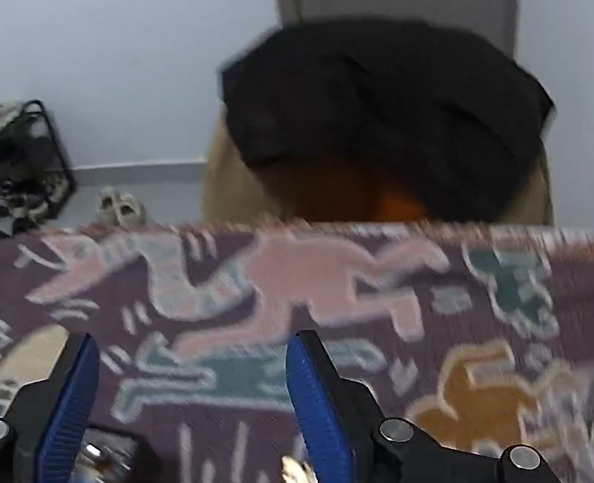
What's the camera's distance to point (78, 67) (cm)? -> 155.7 cm
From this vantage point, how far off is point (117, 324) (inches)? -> 17.0 in
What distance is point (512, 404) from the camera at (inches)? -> 13.8 in
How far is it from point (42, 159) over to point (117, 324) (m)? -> 1.596 m
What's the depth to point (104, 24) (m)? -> 1.447 m
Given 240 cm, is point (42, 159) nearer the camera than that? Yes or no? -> yes
